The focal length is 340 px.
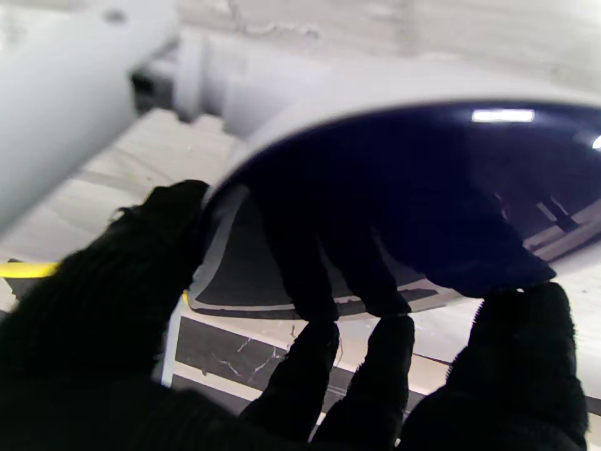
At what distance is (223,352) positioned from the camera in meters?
0.404

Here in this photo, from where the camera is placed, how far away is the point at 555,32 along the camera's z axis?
0.072m

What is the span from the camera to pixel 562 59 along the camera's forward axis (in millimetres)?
76

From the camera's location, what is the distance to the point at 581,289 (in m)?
0.155

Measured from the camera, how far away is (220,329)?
16.21 inches

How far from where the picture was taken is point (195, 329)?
0.416 metres

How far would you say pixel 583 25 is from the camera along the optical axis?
0.069 metres

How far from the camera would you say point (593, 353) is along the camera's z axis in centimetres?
21.5

